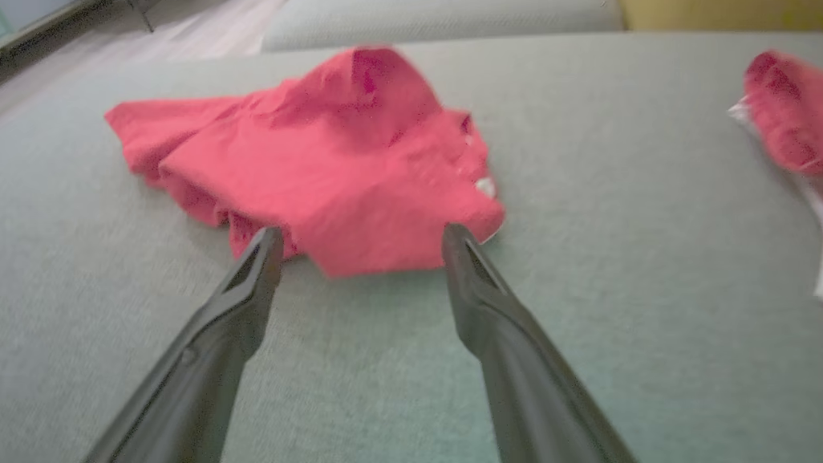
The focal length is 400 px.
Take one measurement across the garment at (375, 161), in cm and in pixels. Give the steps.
True size: about 19.4 cm
Endpoints: (182, 208), (481, 137)
Size in pixels = sqrt((481 - 182)^2 + (208 - 137)^2) = 307 px
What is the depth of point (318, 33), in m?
0.62
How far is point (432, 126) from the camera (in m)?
0.22
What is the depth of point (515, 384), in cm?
6.6
